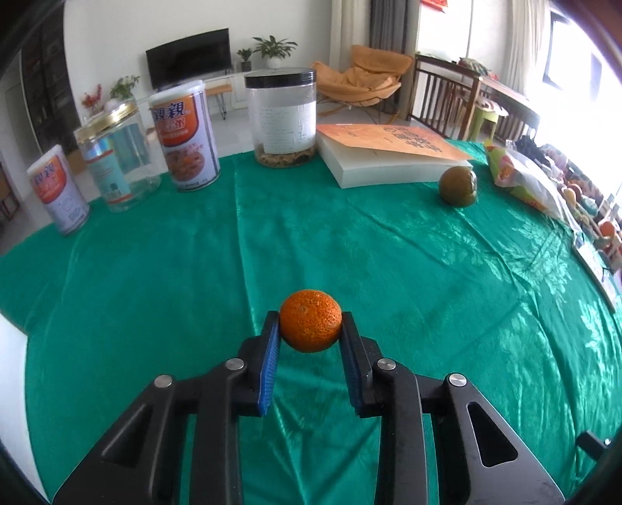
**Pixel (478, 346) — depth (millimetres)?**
134 millimetres

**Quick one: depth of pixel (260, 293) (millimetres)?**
165 millimetres

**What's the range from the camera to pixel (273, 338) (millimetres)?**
94 millimetres

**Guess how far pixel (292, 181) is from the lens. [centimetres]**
25.4 centimetres

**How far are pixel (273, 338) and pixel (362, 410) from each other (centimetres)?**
4.7 centimetres

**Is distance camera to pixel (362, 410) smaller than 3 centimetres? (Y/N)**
N

